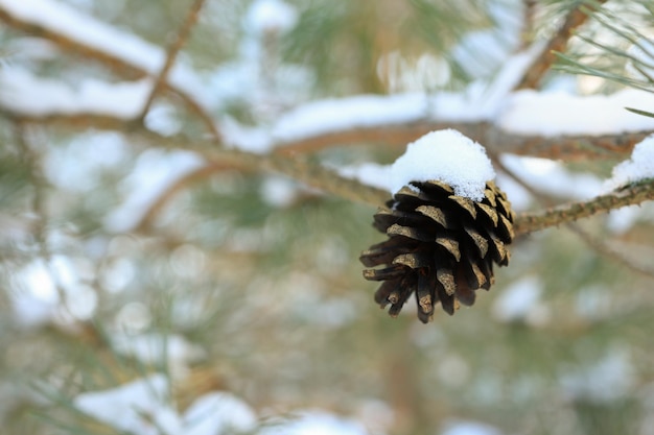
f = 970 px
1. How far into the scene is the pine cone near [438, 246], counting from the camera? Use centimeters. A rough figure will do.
27 cm.
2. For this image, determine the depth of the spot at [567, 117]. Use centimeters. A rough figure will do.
32 cm.
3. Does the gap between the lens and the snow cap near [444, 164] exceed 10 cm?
Yes.
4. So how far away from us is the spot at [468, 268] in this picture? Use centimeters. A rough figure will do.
27 cm.
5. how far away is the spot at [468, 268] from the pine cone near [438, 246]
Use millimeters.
10 mm.
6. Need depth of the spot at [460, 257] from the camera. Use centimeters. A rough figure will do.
27 cm.
